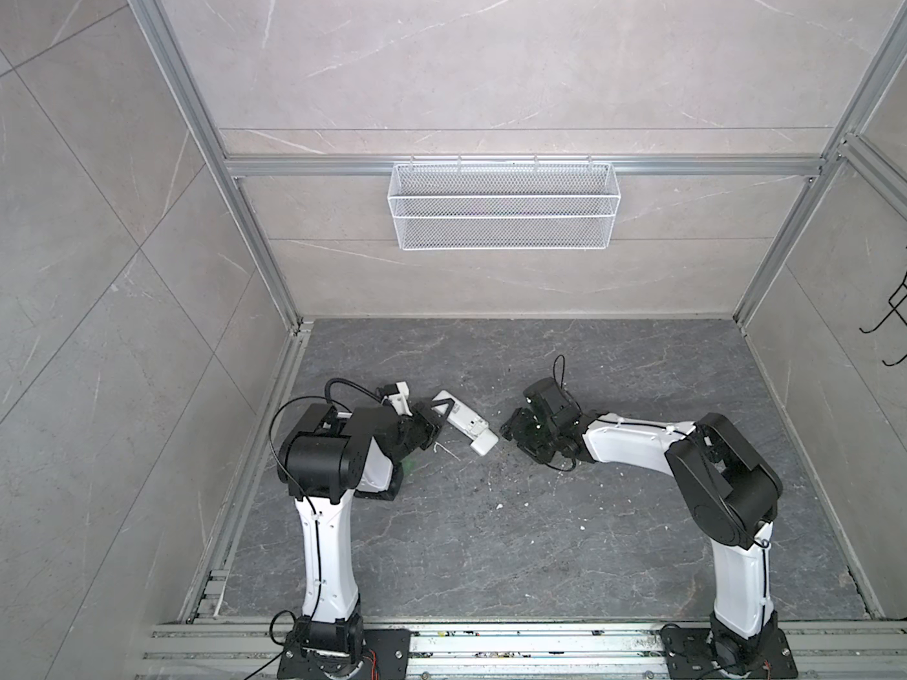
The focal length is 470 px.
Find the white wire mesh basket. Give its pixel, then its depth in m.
(571, 209), 0.902 m
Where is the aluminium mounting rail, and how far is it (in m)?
(831, 653), 0.767 m
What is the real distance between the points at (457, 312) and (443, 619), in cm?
72.7
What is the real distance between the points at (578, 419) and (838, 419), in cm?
61.4
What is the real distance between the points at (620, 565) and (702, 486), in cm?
39.5
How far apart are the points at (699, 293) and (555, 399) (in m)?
0.651
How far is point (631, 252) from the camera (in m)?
1.112
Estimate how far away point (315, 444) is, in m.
0.593
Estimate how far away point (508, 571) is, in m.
0.837
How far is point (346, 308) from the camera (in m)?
1.243
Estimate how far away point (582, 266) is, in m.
1.145
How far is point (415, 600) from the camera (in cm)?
80.7
